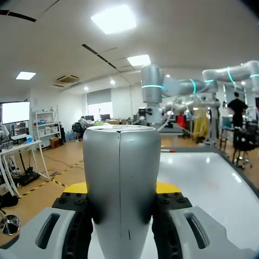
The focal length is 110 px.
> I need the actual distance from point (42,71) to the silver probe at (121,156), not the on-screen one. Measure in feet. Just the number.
12.6
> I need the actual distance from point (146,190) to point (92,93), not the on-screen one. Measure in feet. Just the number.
19.3
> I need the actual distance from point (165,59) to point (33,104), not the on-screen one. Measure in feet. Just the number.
16.3
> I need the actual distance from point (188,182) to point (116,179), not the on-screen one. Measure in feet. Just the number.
1.3
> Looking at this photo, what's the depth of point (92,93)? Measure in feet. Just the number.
17.5
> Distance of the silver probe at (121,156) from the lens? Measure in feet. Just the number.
0.2
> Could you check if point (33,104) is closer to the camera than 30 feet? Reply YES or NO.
YES
